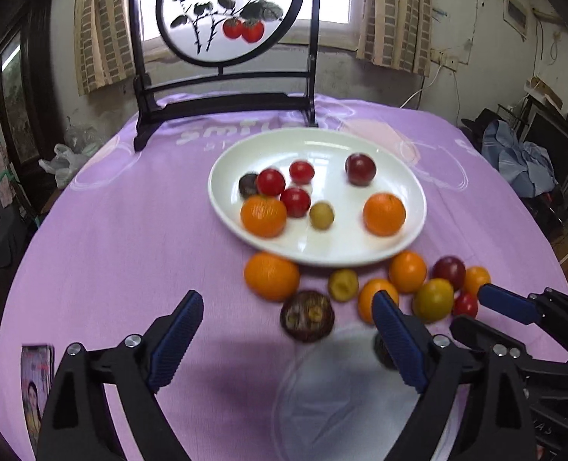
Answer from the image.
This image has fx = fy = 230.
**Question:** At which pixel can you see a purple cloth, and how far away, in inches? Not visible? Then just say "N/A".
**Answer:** (120, 228), 9.3 in

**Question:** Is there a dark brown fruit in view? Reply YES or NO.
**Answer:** YES

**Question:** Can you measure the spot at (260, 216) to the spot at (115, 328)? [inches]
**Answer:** Around 6.9 in

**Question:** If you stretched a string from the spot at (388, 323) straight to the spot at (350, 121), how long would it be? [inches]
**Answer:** Around 16.9 in

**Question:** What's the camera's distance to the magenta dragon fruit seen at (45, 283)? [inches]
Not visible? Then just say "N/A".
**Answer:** N/A

